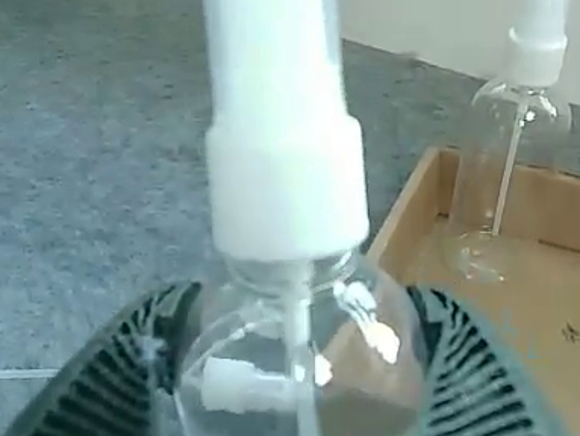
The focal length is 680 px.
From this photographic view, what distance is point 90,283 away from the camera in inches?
12.34

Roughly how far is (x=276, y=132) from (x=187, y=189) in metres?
0.287

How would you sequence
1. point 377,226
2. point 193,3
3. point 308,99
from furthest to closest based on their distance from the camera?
point 193,3
point 377,226
point 308,99

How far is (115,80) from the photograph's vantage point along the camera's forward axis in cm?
46.7

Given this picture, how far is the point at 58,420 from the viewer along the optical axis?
8.9 cm

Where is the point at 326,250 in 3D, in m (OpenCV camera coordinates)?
(0.005, 0.004, 0.094)

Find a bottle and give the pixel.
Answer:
(279, 407)

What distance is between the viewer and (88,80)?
466 mm

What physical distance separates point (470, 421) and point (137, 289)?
9.37 inches

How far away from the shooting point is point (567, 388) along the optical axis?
26.8 centimetres

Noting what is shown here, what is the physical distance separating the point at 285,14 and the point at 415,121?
0.359 metres

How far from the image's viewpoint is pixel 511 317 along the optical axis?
0.297m

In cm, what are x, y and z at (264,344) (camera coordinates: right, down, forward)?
(-0.4, 1.8, 10.0)

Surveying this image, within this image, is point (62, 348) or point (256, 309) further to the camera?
point (62, 348)

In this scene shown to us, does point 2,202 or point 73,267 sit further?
point 2,202

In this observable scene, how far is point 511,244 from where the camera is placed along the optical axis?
30.8 cm

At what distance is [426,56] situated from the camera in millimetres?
498
